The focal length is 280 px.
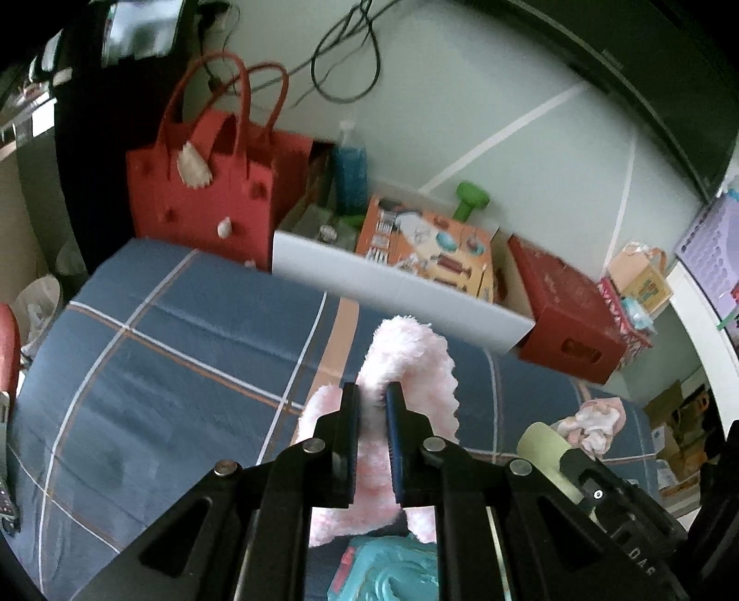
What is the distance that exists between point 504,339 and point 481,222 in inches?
12.85

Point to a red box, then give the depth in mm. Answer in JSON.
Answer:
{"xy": [568, 304], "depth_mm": 465}

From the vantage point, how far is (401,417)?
0.096 metres

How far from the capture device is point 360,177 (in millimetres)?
527

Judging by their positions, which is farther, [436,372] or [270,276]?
[270,276]

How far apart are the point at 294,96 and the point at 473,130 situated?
0.376 meters

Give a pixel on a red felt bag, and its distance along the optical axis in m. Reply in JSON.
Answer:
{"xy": [202, 184], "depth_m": 0.324}

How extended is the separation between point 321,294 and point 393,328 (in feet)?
0.768

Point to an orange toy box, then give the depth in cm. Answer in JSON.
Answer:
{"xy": [429, 244], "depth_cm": 45.2}

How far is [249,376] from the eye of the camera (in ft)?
0.846

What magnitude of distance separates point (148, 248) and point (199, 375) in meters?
0.239

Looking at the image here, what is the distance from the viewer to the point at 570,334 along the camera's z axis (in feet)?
1.500

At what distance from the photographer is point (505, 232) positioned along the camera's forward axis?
61.4 centimetres

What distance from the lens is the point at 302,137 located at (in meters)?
0.363

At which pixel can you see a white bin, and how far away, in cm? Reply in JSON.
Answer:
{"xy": [393, 287], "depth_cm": 38.2}

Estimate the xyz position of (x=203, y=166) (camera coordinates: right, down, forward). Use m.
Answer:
(-0.228, -0.209, 0.303)

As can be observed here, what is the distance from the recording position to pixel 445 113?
1.473 ft

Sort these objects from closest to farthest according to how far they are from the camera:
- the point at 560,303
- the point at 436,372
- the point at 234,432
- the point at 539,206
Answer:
the point at 436,372 < the point at 234,432 < the point at 560,303 < the point at 539,206

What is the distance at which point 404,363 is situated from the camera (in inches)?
4.90

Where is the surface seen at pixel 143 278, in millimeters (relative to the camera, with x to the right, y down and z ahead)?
(-292, -52, 282)

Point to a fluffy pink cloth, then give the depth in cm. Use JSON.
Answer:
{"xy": [407, 356], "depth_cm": 12.5}

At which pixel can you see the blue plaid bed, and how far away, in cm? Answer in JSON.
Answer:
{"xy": [184, 351], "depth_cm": 24.7}

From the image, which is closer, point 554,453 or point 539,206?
point 554,453
